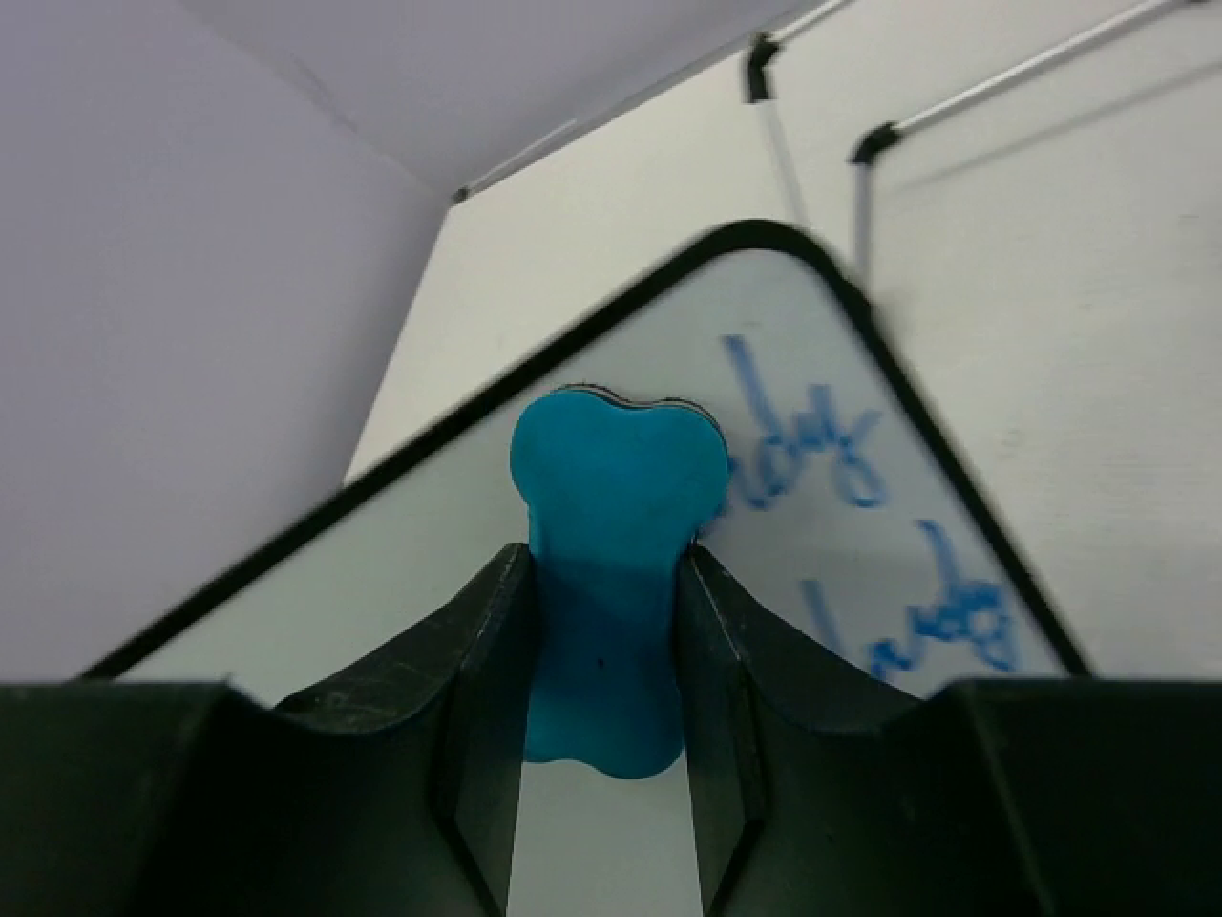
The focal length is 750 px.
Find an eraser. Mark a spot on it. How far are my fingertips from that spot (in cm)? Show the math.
Where the fingertips would meet: pixel (592, 550), depth ~ 14.9 cm
Eraser: pixel (621, 461), depth ~ 13.2 cm
Forward = object depth - fingertip depth = 13.2 - 14.9 = -1.7 cm
Right of the fingertips ~ 0.5 cm
Down from the fingertips ~ -1.8 cm
Total distance = sqrt(forward**2 + right**2 + down**2) = sqrt((-1.7)**2 + 0.5**2 + (-1.8)**2) = 2.5 cm
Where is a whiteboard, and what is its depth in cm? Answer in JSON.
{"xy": [384, 554], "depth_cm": 16.3}
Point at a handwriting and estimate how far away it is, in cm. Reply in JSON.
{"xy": [808, 444], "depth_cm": 14.6}
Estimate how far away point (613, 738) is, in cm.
13.9
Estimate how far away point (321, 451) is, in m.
0.731
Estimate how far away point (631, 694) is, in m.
0.138
